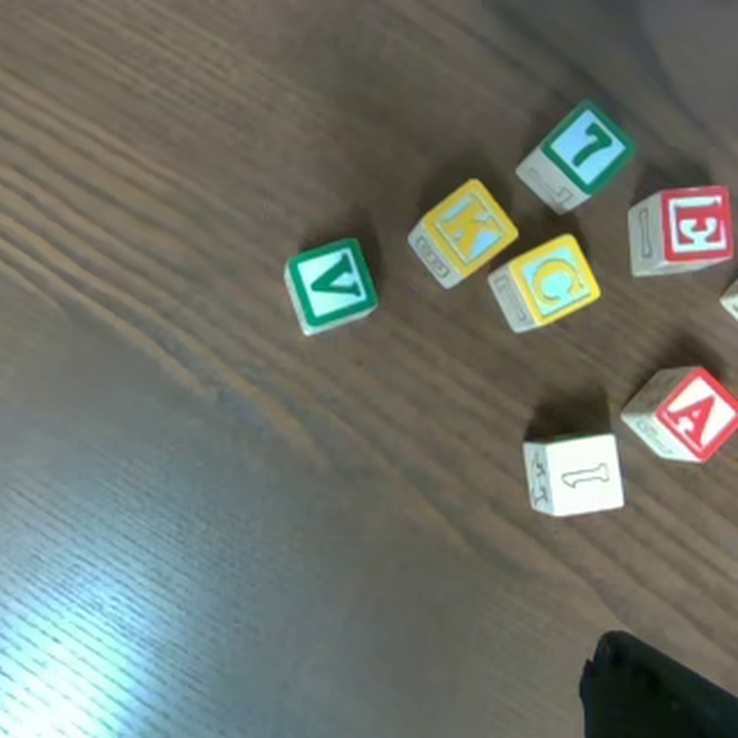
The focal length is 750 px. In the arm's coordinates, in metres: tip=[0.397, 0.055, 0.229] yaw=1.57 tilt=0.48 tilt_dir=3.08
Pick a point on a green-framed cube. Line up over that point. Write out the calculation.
Green-framed cube: pixel (331, 285)
Spot straight below the gripper: (246, 502)
Gap right in the picture ~ 0.032 m
Gap up in the picture ~ 0.091 m
Picture right, in the arm's axes = (cos(yaw), sin(yaw)) = (cos(1.57), sin(1.57)) = (0.001, 1.000)
Picture up, in the arm's axes = (-sin(yaw), cos(yaw)) = (-1.000, 0.001)
Move = gap right * picture right + gap up * picture up = 0.032 * (0.001, 1.000) + 0.091 * (-1.000, 0.001) = (-0.091, 0.032) m
Target = tip + move = (0.397, 0.055) + (-0.091, 0.032) = (0.306, 0.087) m
Distance to move = sqrt((-0.091)**2 + 0.032**2) = 0.096 m
Lined up before moving (within 0.02 m)? 0.096 >= 0.02, so no
